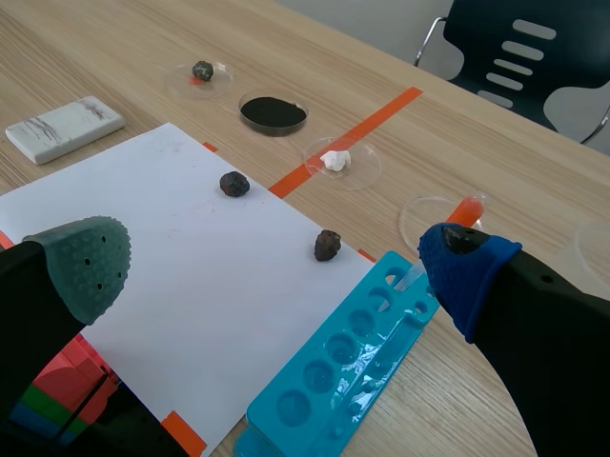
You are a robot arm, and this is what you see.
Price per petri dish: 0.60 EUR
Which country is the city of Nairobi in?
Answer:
Kenya
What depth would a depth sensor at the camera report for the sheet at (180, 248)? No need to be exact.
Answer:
0.34m
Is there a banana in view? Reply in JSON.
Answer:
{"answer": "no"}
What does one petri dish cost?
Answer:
0.60 EUR
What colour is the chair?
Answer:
The chair is black.
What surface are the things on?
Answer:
A light wooden table
